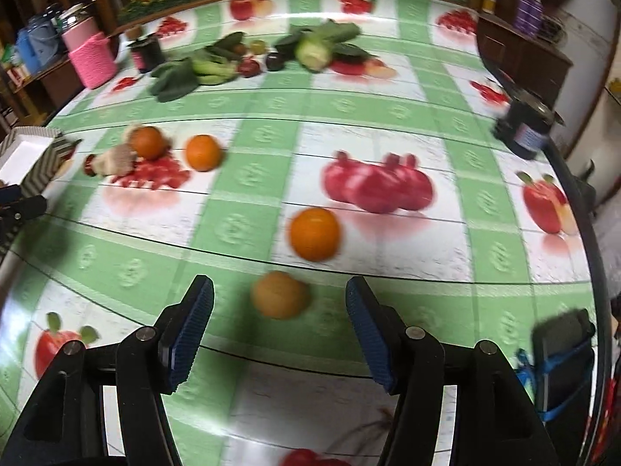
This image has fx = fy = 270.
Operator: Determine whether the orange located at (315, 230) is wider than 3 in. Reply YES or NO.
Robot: NO.
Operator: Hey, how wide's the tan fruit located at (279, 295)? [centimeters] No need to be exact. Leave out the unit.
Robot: 3
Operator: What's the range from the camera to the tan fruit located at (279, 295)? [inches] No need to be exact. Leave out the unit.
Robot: 5
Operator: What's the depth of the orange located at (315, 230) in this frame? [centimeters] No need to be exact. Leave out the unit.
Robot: 15
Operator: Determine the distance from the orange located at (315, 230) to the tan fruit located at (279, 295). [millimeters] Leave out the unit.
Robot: 40
